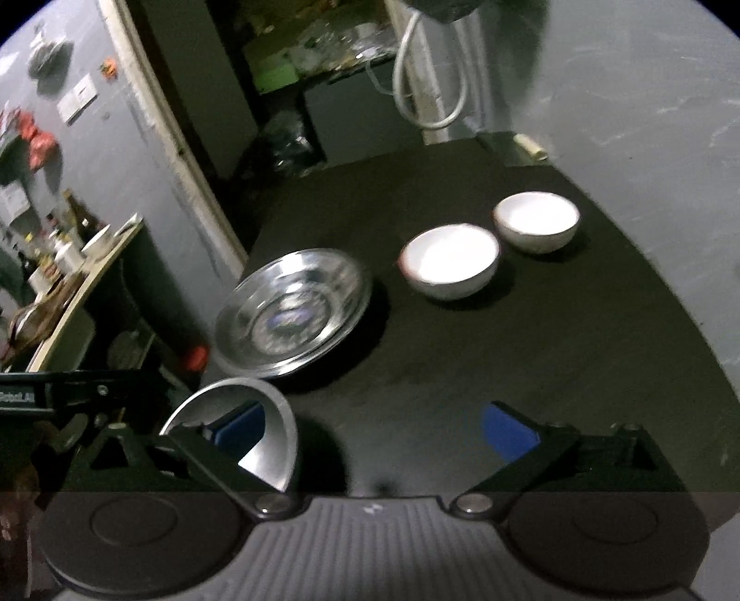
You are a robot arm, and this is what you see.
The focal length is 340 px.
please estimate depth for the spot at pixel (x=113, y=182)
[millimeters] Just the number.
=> 787
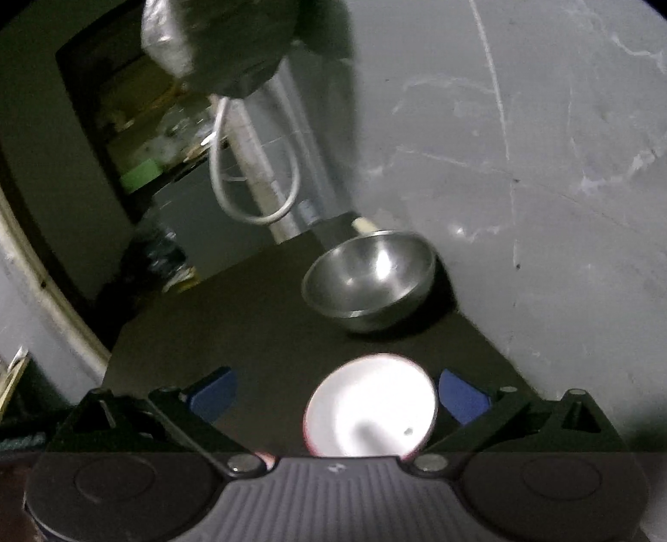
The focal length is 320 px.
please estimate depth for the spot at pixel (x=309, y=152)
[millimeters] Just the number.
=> 641
